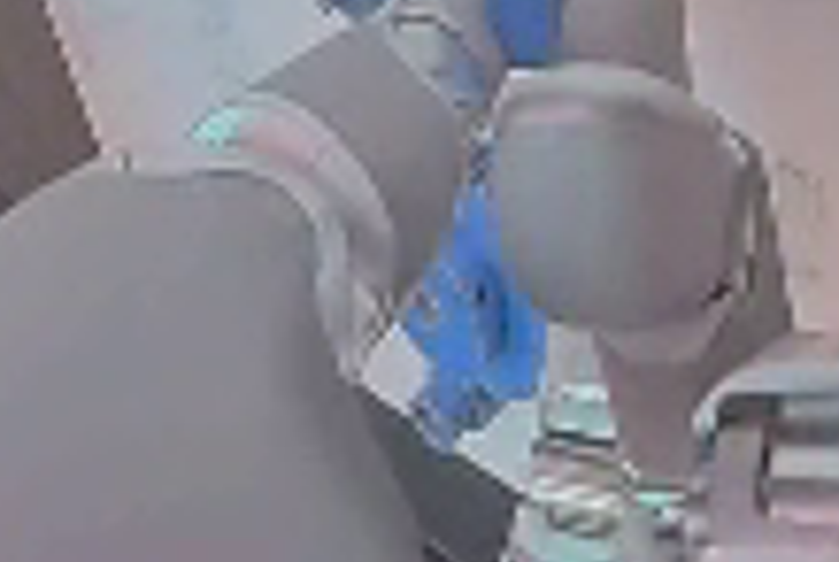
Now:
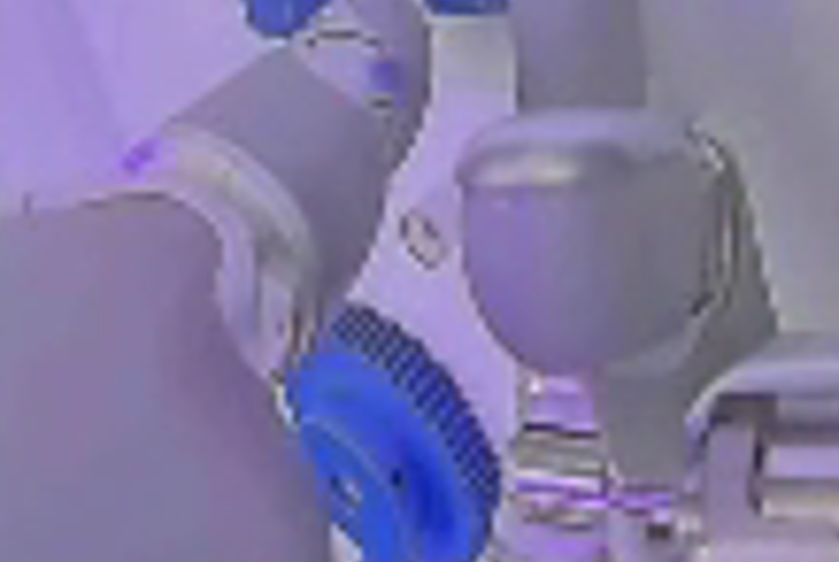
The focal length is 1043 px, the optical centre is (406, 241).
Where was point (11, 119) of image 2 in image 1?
out of view
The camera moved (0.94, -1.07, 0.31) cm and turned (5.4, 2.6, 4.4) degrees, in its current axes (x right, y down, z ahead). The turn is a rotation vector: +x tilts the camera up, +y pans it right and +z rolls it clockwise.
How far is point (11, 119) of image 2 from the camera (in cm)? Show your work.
Same point in image 1: out of view, so can't triangulate
Estimated depth ≈ 29.3 cm
